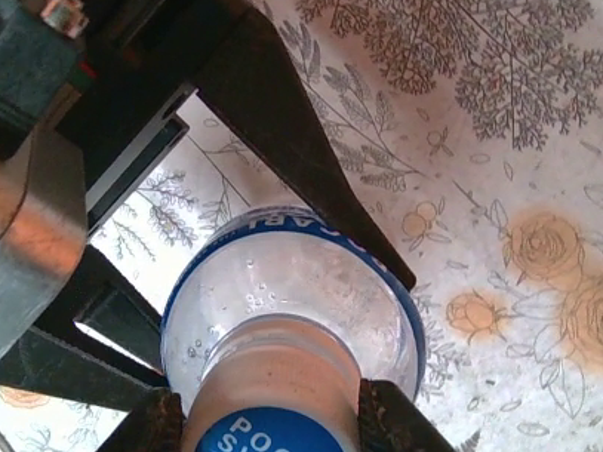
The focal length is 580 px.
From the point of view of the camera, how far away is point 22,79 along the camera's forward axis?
0.255 ft

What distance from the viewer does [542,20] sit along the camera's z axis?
23.4 centimetres

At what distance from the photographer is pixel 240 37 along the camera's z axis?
0.121 m

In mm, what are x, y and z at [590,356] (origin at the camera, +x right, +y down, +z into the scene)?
(118, 53, 246)

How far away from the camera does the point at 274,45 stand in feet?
0.403

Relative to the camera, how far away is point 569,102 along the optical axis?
0.236 m

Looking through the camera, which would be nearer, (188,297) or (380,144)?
(188,297)

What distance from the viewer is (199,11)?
11.8 centimetres

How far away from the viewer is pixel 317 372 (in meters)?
0.096

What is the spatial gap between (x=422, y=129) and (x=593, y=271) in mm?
89

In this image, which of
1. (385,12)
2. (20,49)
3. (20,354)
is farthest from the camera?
(385,12)

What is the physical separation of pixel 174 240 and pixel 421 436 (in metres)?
0.198

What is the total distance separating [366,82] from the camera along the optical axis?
0.242 m

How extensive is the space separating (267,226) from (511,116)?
14.8cm

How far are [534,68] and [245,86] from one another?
157mm

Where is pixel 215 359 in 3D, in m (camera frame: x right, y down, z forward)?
(-0.016, 0.025, 0.108)

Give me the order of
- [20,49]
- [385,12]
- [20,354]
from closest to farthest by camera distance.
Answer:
[20,49] < [20,354] < [385,12]

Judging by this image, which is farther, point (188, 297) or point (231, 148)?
point (231, 148)

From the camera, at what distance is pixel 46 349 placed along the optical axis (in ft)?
0.403

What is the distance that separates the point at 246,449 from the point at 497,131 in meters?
0.189

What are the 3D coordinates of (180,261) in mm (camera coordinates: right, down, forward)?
(-55, 16, 257)

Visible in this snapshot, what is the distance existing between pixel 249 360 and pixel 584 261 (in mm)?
191

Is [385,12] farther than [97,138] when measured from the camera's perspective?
Yes
